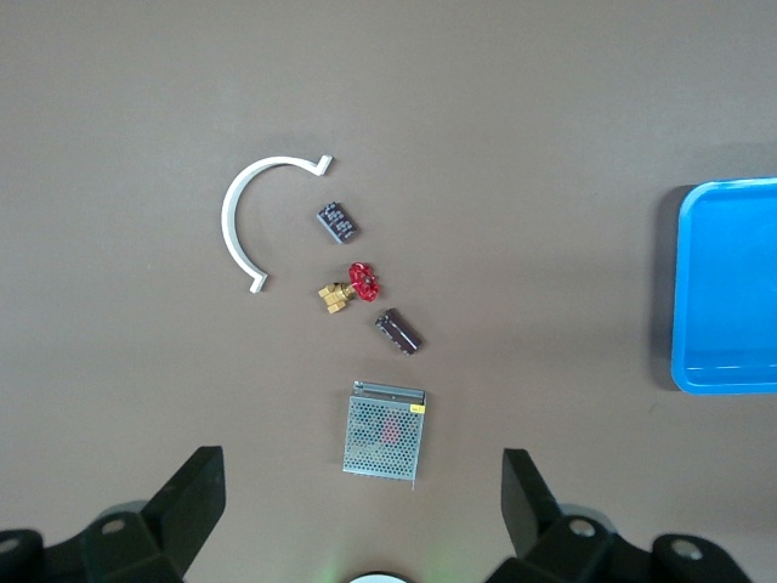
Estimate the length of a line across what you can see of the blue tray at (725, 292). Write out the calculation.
Actual size ~ 26.1 cm
Opposite edges: (724, 181), (724, 394)
Size in pixels = 394 - 181 = 213 px
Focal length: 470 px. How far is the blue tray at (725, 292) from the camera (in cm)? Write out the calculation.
Depth = focal length * actual size / size in pixels = 470 * 26.1 / 213 = 57.6 cm
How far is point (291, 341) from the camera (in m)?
0.643
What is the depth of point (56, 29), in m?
0.586
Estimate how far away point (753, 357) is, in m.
0.602
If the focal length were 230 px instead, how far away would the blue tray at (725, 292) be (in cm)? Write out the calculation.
Depth = focal length * actual size / size in pixels = 230 * 26.1 / 213 = 28.2 cm
